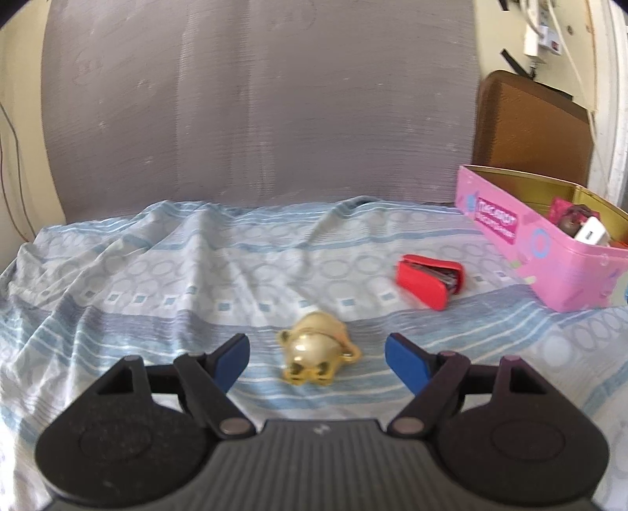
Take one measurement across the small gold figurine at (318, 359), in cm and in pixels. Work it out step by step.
Physical size ≈ 4.0 cm
Edge pixels: (295, 324), (332, 380)
Size in pixels = √((332 − 295)² + (380 − 324)²) = 67 px
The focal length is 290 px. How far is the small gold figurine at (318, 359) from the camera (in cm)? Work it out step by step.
Distance = focal length × physical size / size in pixels = 290 × 4.0 / 67 = 17.3 cm
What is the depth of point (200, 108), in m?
0.358
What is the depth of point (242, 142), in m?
0.396
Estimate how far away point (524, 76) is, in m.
0.343
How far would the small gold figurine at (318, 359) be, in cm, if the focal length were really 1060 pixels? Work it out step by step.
Distance = focal length × physical size / size in pixels = 1060 × 4.0 / 67 = 63.3 cm
